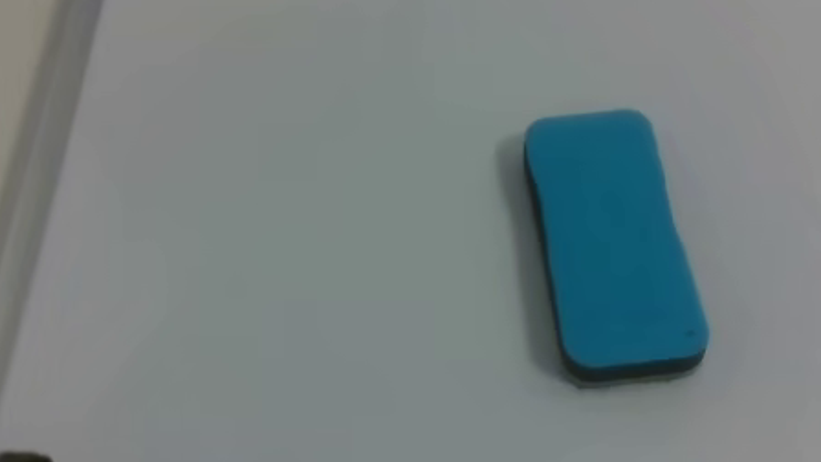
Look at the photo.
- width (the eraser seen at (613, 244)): 4.7 centimeters
